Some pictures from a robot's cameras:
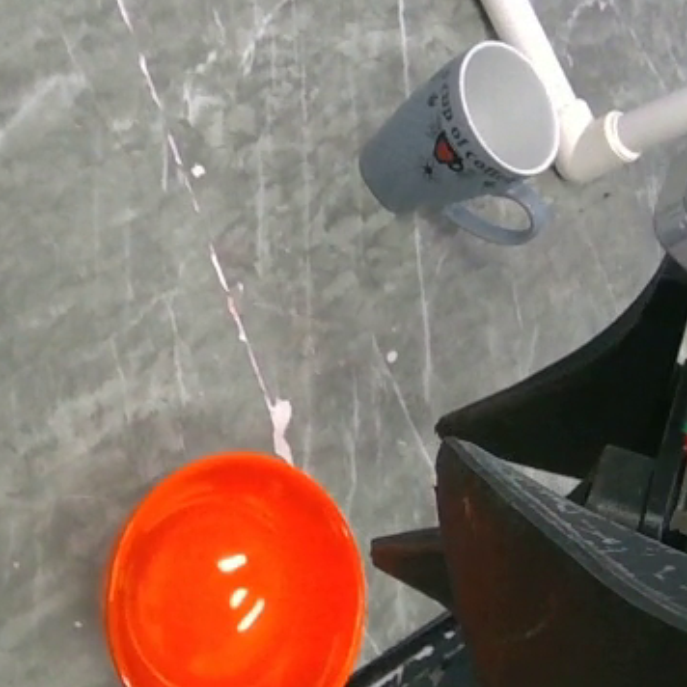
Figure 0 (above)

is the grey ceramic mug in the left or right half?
right
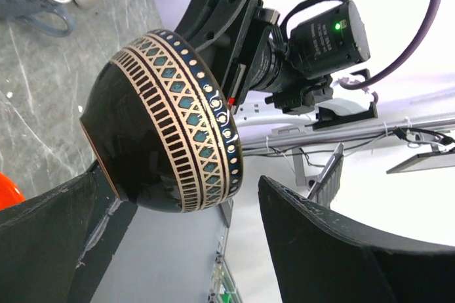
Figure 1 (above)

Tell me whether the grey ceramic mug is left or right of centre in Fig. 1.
left
